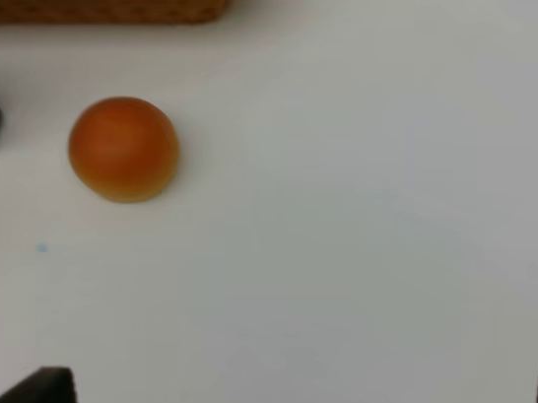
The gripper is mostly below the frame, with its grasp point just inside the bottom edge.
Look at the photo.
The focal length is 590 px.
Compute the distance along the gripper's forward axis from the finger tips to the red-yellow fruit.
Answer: Approx. 24.2 centimeters.
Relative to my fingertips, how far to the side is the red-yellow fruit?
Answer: 9.9 centimeters left or so.
